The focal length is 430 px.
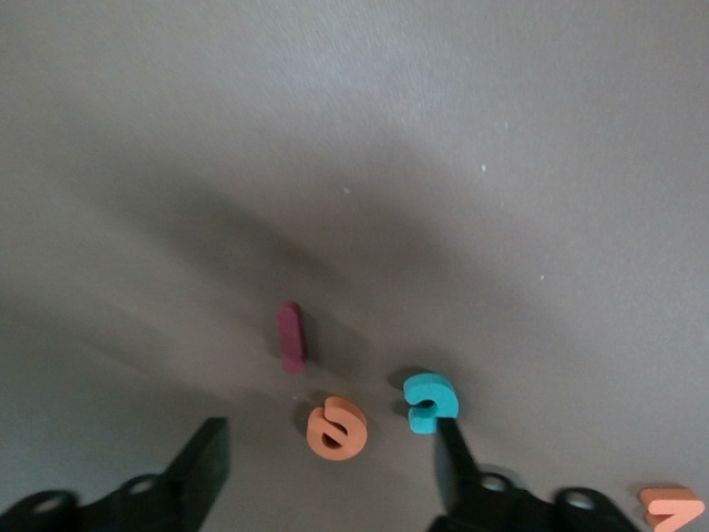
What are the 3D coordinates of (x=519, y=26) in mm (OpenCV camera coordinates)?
(54, -82, 143)

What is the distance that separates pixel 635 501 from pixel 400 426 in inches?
4.73

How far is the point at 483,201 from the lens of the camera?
0.525 feet

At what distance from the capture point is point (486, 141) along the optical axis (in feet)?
0.505

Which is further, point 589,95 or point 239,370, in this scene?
point 239,370

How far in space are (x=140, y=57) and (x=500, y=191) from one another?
13.5cm

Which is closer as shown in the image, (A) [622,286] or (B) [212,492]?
(B) [212,492]

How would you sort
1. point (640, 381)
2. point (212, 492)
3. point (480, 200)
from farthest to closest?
point (640, 381) → point (480, 200) → point (212, 492)

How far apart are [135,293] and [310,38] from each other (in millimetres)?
116

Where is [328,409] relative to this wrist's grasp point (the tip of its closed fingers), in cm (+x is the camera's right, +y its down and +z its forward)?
(-0.2, -0.4, 1.6)

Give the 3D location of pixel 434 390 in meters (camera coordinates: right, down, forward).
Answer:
(0.032, 0.050, 0.177)

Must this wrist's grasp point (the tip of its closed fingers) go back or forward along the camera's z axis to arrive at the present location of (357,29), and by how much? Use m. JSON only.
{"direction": "back", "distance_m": 0.021}

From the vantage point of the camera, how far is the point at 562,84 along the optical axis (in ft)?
0.488

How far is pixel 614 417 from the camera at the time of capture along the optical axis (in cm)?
18.8

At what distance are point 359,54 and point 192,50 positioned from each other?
0.057 meters

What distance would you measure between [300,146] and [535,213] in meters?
0.091

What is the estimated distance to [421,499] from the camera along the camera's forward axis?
19.9 cm

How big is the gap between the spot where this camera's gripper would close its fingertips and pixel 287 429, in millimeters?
32

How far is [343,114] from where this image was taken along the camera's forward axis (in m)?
0.151

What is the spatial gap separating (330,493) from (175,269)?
123mm

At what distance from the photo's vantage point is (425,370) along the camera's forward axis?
180mm

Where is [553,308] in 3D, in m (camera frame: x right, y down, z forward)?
(0.079, 0.015, 0.173)

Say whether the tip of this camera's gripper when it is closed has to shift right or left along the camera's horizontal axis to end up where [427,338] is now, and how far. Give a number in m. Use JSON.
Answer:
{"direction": "right", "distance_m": 0.039}

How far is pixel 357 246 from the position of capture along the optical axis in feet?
0.540

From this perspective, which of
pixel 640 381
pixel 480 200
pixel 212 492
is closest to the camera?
pixel 212 492

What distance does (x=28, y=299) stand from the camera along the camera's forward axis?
0.169 meters

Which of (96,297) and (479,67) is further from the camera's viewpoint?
(96,297)
